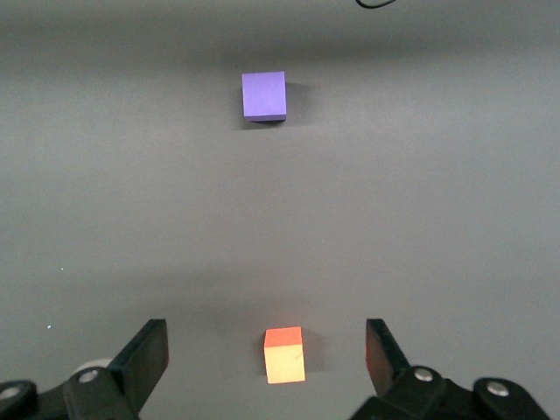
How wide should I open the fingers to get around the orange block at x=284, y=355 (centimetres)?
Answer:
6.3
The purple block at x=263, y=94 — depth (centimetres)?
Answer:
49.0
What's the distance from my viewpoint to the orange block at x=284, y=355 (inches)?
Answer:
21.3
